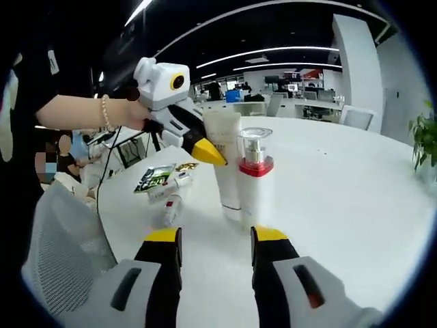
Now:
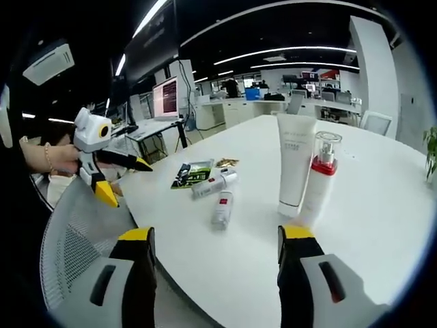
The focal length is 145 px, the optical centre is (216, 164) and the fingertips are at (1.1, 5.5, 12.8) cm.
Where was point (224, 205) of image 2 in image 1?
[170, 207]
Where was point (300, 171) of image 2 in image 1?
[232, 172]
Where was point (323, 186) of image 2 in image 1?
[254, 188]
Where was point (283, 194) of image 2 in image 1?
[222, 197]
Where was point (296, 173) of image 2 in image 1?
[229, 174]
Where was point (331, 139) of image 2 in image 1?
[256, 135]
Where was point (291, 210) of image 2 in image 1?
[235, 213]
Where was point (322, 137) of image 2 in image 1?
[245, 134]
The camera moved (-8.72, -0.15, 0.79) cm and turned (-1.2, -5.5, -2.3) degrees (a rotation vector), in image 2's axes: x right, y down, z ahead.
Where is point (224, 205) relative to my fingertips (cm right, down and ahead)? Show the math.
Match in image 1: (170, 207)
Lens distortion: too large to triangulate
Depth ≈ 27.3 cm
Right of the camera ≈ 1.6 cm
Down from the camera ≈ 7.9 cm
From the fingertips = (right, down, depth) - fingertips = (1.6, 7.9, 27.3) - (1.1, 5.5, 12.8) = (0.5, 2.4, 14.5) cm
Between the fingers? no
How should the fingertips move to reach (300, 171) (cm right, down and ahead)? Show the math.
Match in image 1: (232, 172)
Lens distortion: too large to triangulate
Depth ≈ 19.6 cm
Right of the camera ≈ 13.0 cm
Down from the camera ≈ 1.0 cm
From the fingertips = (right, down, depth) - fingertips = (13.0, 1.0, 19.6) - (1.1, 5.5, 12.8) = (11.9, -4.5, 6.8) cm
Between the fingers? no
